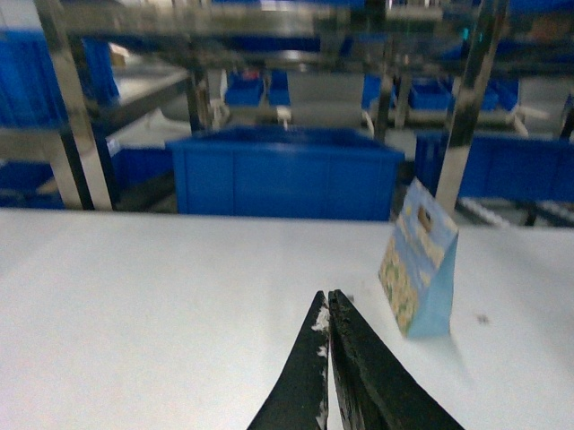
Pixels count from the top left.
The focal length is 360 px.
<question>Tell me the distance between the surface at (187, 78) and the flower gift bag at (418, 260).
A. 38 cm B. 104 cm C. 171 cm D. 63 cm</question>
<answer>B</answer>
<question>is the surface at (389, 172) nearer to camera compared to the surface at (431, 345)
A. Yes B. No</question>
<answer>B</answer>
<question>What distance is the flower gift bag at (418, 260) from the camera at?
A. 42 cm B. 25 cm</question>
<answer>A</answer>
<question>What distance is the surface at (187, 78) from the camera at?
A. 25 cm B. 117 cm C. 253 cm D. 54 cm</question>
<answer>B</answer>
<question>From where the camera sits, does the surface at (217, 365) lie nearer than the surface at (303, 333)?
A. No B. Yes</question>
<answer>A</answer>
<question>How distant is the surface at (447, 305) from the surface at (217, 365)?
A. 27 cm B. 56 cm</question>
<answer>A</answer>
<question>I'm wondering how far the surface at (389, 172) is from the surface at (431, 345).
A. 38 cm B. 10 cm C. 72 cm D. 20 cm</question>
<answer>A</answer>
